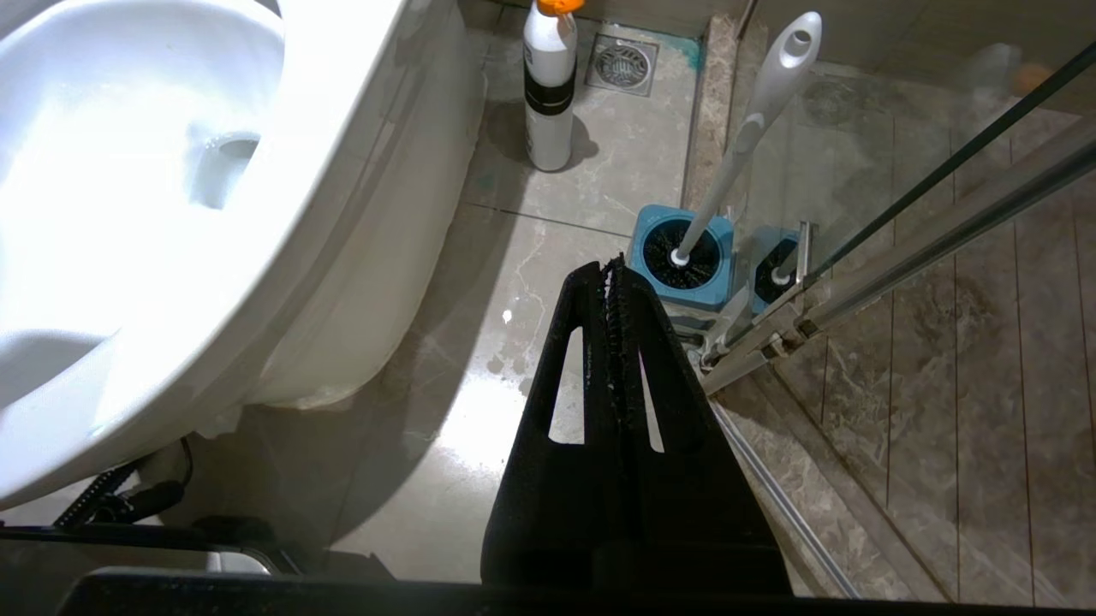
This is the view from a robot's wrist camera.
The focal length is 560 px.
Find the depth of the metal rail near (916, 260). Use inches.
Approx. 10.2 inches.
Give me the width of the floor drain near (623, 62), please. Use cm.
Approx. 9.7 centimeters.
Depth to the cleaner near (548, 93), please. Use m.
Approx. 0.617 meters.
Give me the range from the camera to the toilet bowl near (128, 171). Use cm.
Approx. 48.5 centimeters.
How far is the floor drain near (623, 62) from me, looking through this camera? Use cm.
Approx. 83.0 centimeters.
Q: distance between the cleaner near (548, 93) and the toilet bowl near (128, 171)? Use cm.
Approx. 40.9 centimeters.
